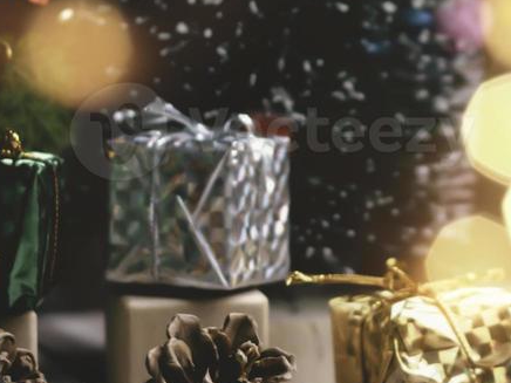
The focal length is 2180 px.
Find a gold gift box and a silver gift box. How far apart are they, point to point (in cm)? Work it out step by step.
Gold gift box: at (431, 367), depth: about 31.4 cm
Silver gift box: at (198, 204), depth: about 31.8 cm
Offset across the image: about 4.1 cm
Depth offset = 31.8 - 31.4 = 0.4 cm
Straight-line distance = sqrt(offset across the image^2 + depth offset^2) = sqrt(4.1^2 + 0.4^2) = 4.1 cm
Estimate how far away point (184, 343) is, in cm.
30.2
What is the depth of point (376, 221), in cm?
35.6
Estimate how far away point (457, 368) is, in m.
0.316
